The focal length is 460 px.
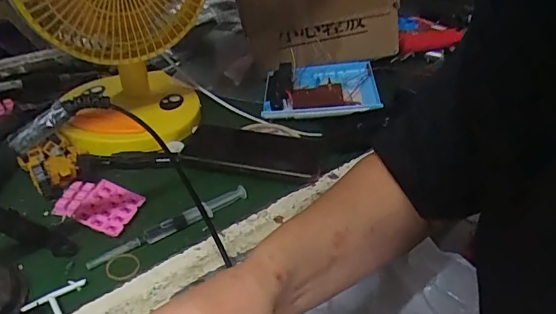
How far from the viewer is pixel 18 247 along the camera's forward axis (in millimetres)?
461

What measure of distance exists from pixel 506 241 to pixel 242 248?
23.0 cm

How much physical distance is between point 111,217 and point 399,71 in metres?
0.572

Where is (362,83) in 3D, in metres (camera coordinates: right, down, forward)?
(0.127, -0.110, 0.690)

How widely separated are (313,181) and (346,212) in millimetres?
167

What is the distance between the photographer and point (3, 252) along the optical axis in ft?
1.477

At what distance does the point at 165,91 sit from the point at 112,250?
32.6 cm

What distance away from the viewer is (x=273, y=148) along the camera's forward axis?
60.5 centimetres

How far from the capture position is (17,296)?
1.272ft

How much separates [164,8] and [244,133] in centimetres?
19.5

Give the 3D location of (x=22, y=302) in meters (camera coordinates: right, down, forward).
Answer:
(-0.218, 0.124, 0.391)

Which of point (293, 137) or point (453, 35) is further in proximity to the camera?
point (453, 35)

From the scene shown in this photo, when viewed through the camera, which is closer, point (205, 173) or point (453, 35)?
point (205, 173)

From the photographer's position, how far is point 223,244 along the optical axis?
0.445 metres

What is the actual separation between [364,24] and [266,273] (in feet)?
1.712

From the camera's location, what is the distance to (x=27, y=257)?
0.437 meters

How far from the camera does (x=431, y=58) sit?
0.856m

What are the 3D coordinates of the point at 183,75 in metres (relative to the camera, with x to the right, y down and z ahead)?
(-0.158, -0.136, 0.768)

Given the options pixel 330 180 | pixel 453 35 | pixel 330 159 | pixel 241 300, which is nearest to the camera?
pixel 241 300

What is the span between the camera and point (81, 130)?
57.5cm

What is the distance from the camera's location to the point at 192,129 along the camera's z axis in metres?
0.621

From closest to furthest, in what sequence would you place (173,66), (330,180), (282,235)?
1. (282,235)
2. (330,180)
3. (173,66)

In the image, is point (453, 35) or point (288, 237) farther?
point (453, 35)
